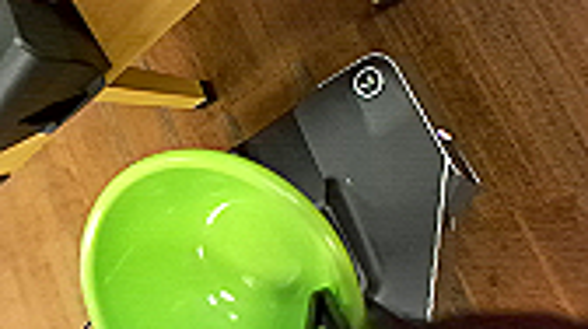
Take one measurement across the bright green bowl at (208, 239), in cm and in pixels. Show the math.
Real size ≈ 11.1 cm
Edges: (85, 239), (337, 239)
Apparent size = 337 - 85 = 252 px
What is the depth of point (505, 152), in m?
0.751
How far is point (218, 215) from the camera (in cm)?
16.4
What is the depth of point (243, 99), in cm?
109.0
